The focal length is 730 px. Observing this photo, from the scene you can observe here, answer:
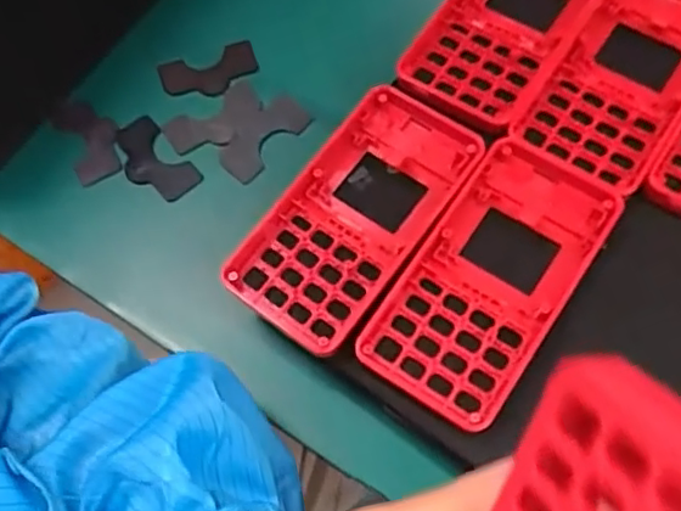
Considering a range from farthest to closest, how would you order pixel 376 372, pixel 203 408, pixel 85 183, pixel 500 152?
1. pixel 85 183
2. pixel 500 152
3. pixel 376 372
4. pixel 203 408

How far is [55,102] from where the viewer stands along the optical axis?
0.405 meters

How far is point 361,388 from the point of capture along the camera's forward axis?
318 millimetres

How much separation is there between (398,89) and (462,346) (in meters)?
0.129

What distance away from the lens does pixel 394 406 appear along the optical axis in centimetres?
31.0

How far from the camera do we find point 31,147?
1.300ft

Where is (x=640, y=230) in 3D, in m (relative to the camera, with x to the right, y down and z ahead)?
(0.132, -0.011, 0.325)

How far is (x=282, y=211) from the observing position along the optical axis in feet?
1.085

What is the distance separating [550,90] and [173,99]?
20.2 centimetres

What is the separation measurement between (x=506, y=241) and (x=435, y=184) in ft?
0.136

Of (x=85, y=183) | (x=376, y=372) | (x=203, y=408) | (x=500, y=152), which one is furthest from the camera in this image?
(x=85, y=183)

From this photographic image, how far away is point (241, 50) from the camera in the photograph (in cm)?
42.3

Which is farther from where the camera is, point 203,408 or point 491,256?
point 491,256

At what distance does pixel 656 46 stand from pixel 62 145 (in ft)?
1.042

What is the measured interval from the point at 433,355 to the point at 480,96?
0.132 m

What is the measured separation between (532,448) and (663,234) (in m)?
0.195

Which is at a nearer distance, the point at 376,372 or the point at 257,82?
the point at 376,372

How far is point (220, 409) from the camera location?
0.850 ft

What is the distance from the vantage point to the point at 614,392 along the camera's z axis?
0.151m

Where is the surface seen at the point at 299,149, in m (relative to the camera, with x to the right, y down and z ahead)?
(-0.023, -0.059, 0.403)

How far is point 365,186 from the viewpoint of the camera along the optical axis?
34.6 cm

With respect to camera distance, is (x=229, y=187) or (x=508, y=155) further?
(x=229, y=187)

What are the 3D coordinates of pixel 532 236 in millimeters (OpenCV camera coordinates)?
(86, -8, 330)
